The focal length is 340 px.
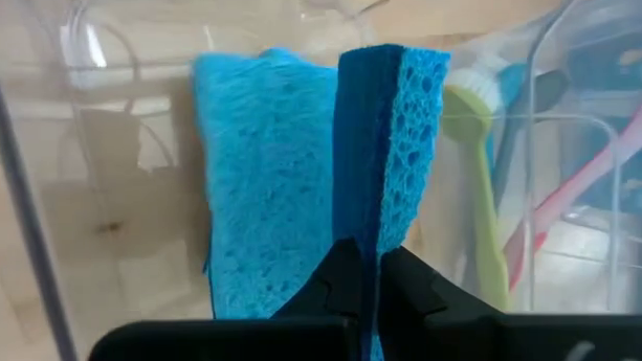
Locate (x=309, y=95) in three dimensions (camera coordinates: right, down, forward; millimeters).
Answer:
(-5, -35, 140)

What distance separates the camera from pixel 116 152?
0.427 ft

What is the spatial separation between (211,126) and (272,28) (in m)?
0.062

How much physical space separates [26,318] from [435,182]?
0.218 m

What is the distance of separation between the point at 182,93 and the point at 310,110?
0.053 m

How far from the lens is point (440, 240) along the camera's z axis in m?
0.240

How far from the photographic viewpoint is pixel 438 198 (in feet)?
0.767

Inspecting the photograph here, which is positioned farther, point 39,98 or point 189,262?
point 189,262

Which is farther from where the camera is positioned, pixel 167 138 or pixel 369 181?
pixel 167 138

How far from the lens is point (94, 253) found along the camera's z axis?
0.129 meters

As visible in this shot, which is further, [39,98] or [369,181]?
[39,98]

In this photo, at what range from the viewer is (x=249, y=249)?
137 mm

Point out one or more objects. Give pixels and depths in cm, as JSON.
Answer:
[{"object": "sponge", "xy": [394, 139], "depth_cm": 7.8}]

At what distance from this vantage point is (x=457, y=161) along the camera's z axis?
23.1 centimetres

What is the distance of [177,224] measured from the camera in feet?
0.474

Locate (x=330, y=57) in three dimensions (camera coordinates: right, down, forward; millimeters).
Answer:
(5, -65, 179)

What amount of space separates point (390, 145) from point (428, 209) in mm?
167

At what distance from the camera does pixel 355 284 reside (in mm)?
71
